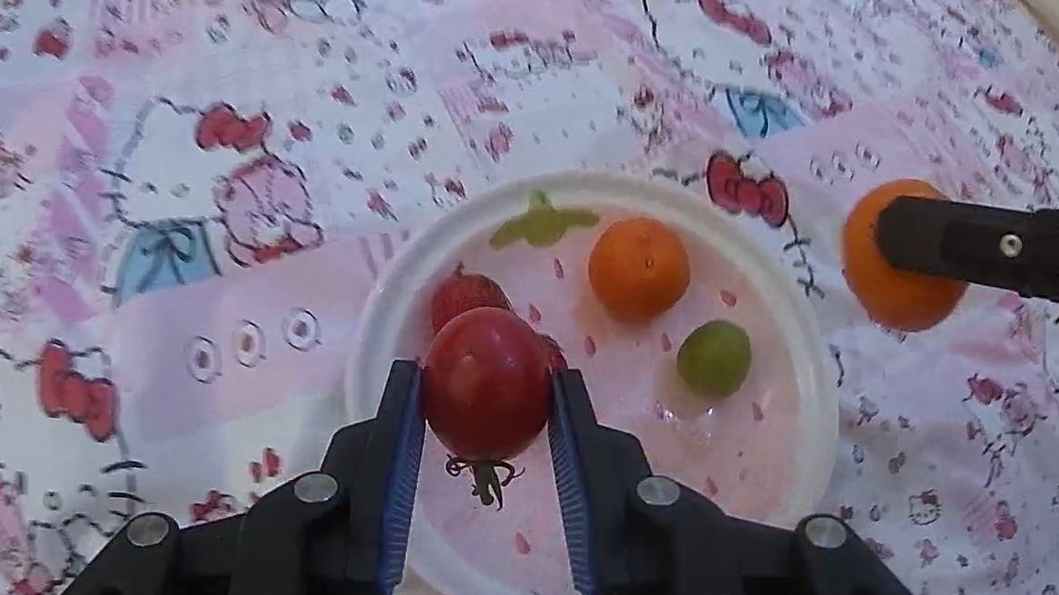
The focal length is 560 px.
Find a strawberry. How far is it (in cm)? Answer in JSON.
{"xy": [467, 293], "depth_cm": 21.3}
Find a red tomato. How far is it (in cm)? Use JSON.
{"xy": [487, 382], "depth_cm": 11.0}
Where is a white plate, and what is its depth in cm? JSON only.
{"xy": [814, 387], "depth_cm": 20.5}
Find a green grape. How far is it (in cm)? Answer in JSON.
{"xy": [714, 357], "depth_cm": 20.8}
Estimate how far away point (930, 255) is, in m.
0.106
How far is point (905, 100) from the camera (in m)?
0.298
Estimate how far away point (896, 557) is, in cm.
16.7
